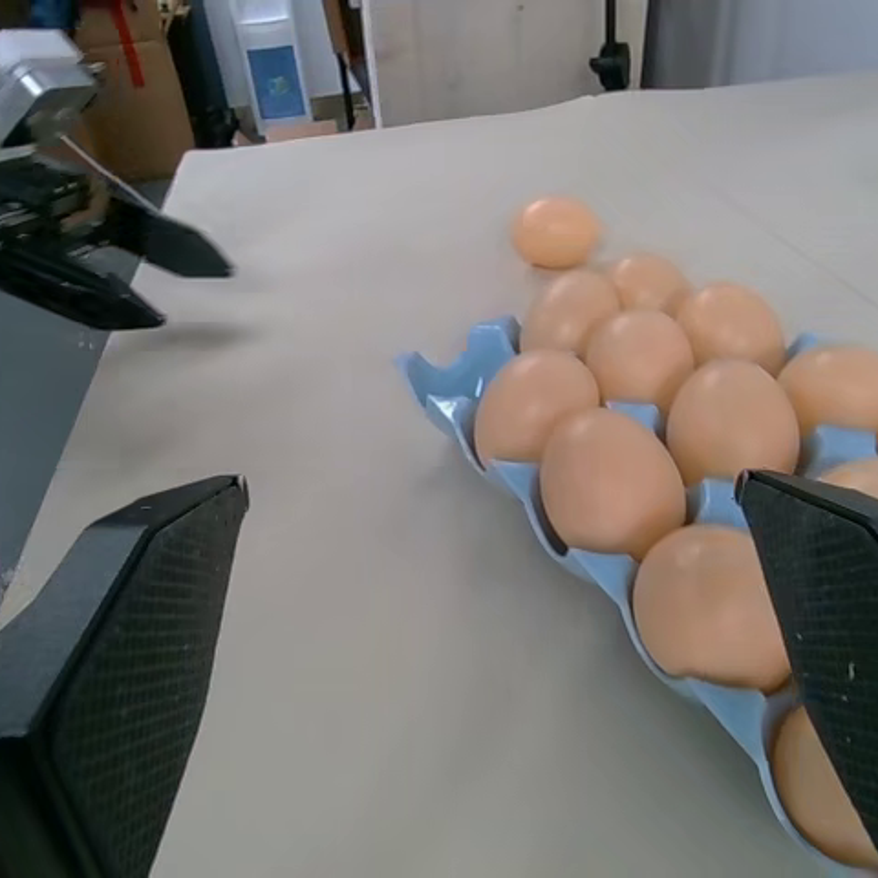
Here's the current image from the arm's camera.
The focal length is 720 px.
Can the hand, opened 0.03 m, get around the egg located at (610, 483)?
nope
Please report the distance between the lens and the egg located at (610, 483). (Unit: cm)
20.8 cm
